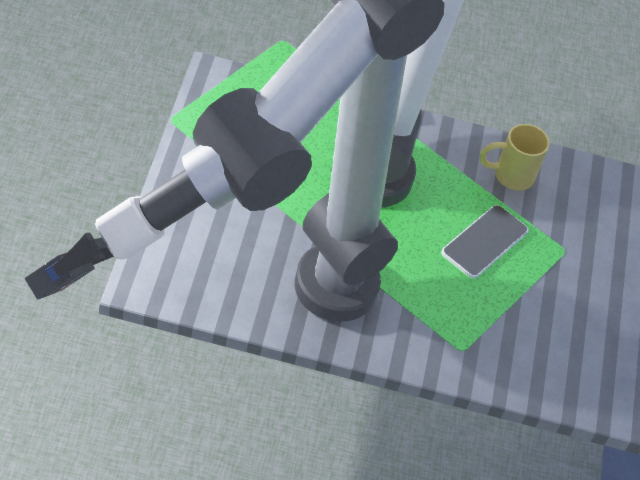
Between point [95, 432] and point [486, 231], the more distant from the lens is point [95, 432].
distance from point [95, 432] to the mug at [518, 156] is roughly 0.96 m
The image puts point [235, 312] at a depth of 2.10 m.
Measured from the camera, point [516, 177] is 2.29 m away.
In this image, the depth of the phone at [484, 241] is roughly 2.23 m.
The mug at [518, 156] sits 2.26 m from the camera.
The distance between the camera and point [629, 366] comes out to 2.14 m.
